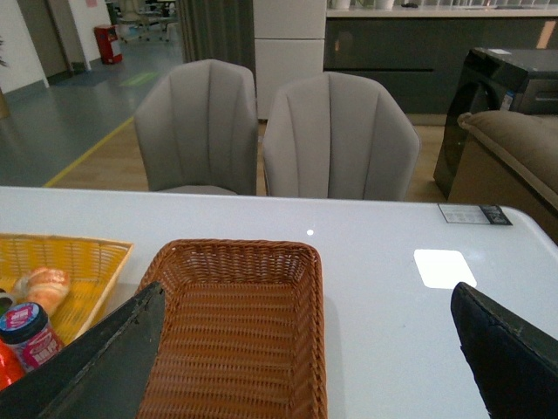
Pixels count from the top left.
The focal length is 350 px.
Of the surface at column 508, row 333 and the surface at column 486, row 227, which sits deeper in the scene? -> Between the surface at column 508, row 333 and the surface at column 486, row 227, the greater distance from the camera belongs to the surface at column 486, row 227.
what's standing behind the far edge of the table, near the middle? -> two light grey chairs
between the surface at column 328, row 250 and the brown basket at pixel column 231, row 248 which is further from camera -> Between the brown basket at pixel column 231, row 248 and the surface at column 328, row 250, the one that lies farther from the camera is the surface at column 328, row 250.
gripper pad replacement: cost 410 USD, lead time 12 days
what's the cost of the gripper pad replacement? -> 410 USD
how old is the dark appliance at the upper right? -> Can't tell its age from the photo.
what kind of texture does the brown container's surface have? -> It has a woven, wicker-like texture.
